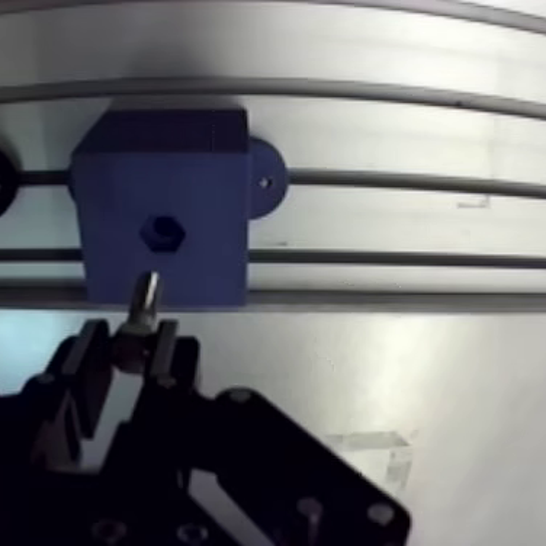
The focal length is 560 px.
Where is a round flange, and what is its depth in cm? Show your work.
Position in the image: (266, 174)
Edge pixels: (268, 142), (270, 212)
Size in pixels = √((270 - 268)² + (212 - 142)²) = 70 px
Physical size ≈ 3.8 cm
Depth = focal length × physical size / size in pixels = 560 × 3.8 / 70 = 30.4 cm
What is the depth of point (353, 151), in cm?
28.9
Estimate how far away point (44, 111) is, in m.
0.277
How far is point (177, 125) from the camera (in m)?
0.251
